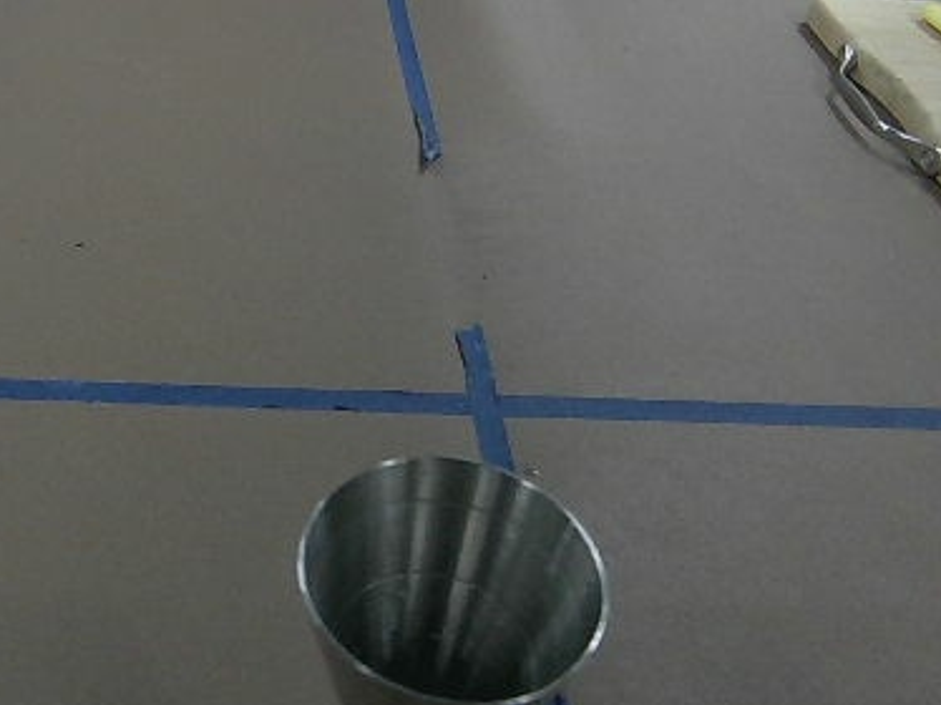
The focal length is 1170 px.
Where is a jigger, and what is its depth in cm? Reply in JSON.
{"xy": [449, 577], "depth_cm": 20.7}
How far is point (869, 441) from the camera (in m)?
0.384
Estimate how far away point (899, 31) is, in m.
0.622
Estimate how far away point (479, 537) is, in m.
0.203
